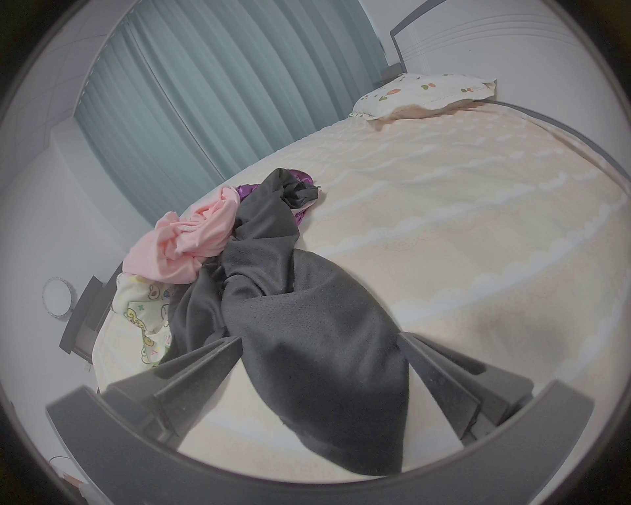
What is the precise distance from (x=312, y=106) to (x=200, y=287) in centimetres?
147.6

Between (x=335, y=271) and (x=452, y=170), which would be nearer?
(x=335, y=271)

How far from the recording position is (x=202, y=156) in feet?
4.320

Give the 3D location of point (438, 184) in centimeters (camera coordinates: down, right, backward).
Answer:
(-7.8, 14.0, -15.8)

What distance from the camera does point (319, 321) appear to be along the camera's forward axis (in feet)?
0.328

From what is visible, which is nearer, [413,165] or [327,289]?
[327,289]

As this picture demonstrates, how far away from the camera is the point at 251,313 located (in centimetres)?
11.5

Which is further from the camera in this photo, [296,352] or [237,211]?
[237,211]

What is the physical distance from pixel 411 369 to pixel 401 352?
0.035 ft

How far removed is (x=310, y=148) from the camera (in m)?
0.564

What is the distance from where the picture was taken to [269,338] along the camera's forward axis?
103 millimetres

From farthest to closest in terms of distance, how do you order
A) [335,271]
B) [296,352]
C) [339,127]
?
[339,127] > [335,271] > [296,352]

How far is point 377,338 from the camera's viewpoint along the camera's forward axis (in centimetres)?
8.8

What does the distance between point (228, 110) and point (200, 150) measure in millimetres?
481

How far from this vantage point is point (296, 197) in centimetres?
23.0

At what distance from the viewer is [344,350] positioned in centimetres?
8.9

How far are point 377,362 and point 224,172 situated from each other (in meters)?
1.853

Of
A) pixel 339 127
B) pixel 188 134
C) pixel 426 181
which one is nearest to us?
pixel 426 181

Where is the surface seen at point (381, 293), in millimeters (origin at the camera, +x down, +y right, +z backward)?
(29, 47, -115)

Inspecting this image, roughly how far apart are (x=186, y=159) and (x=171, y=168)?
27.0 cm

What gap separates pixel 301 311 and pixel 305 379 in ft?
0.135

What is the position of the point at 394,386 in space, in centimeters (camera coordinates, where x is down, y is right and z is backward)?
(6.6, 3.9, -6.6)

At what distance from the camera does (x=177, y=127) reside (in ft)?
3.529
